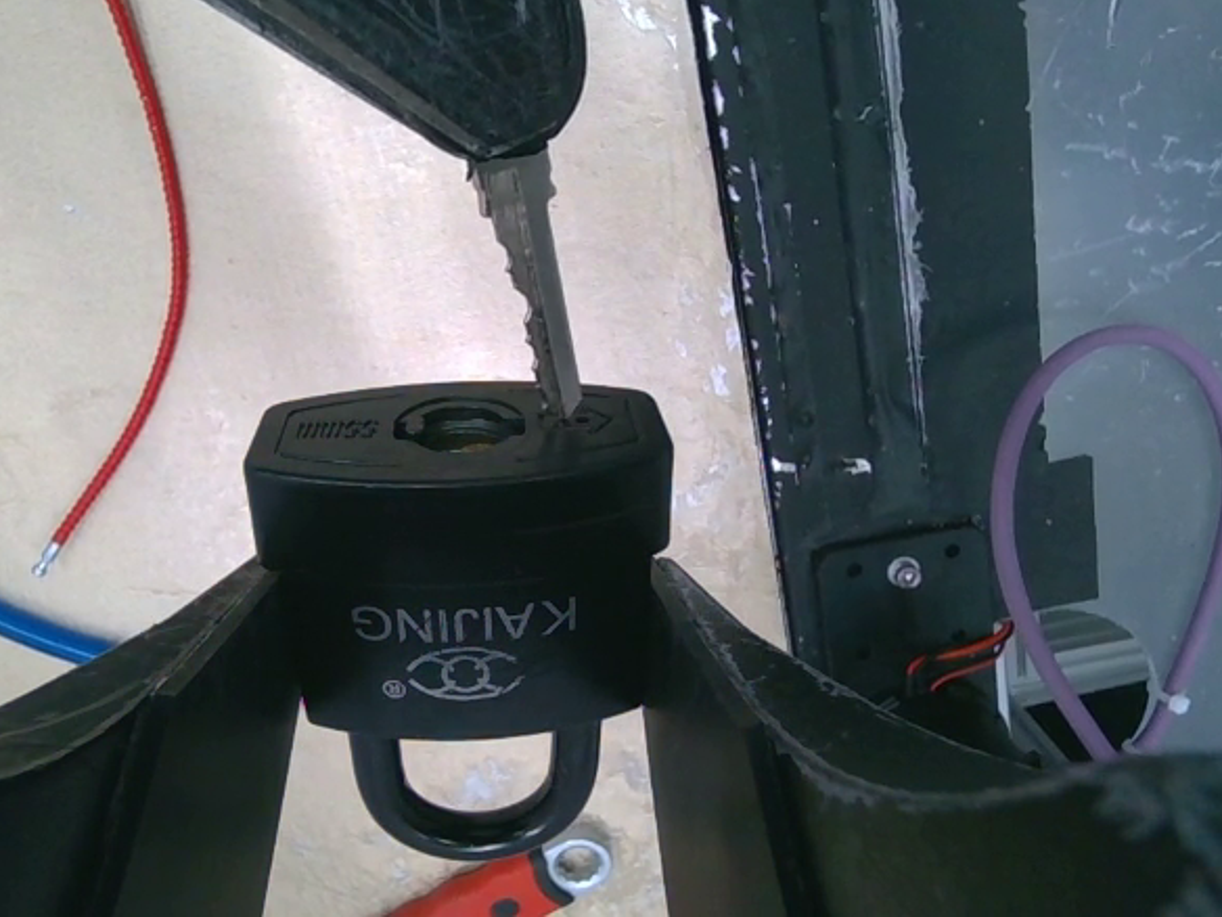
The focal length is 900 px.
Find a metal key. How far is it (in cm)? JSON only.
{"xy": [511, 183], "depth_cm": 11.1}
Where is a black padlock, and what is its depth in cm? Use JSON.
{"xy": [455, 513], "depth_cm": 11.3}
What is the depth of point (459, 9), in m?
0.096
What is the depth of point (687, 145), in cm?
33.2
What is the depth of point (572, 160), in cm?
33.3
